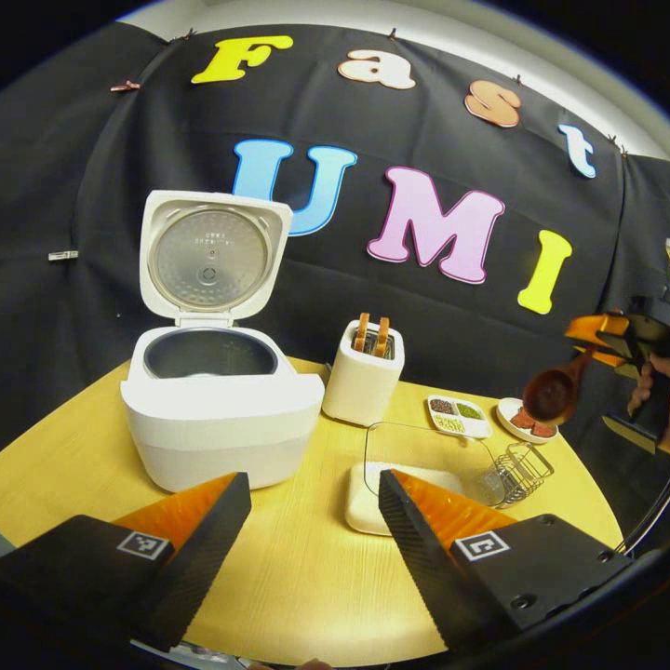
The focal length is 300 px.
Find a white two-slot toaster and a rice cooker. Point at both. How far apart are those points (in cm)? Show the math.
White two-slot toaster: at (363, 381), depth ≈ 51.8 cm
Rice cooker: at (221, 419), depth ≈ 26.2 cm
Offset across the image ≈ 17.7 cm
Depth offset = 51.8 − 26.2 = 25.6 cm
Distance = √(offset across the image² + depth offset²) = √(17.7² + 25.6²) = 31.1 cm
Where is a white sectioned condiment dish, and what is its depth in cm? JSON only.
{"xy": [455, 416], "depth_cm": 61.4}
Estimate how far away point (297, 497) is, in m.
0.38
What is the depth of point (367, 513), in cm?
32.3
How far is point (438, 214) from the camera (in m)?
0.68
